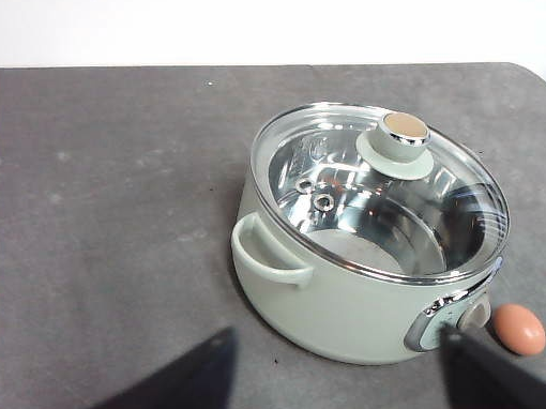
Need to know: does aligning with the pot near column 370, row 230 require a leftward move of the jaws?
no
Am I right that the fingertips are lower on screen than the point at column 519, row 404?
No.
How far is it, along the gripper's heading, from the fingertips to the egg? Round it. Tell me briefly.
About 32 centimeters.
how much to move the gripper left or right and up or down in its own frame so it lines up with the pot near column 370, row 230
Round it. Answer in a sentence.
It's 4 centimeters to the right and 11 centimeters down.
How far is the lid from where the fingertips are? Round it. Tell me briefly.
About 39 centimeters from the lid.
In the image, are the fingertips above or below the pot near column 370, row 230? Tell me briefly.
In the image, the fingertips are below the pot near column 370, row 230.
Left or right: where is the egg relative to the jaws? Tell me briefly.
My answer: right.
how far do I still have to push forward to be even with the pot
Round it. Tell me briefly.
Still 40 centimeters.
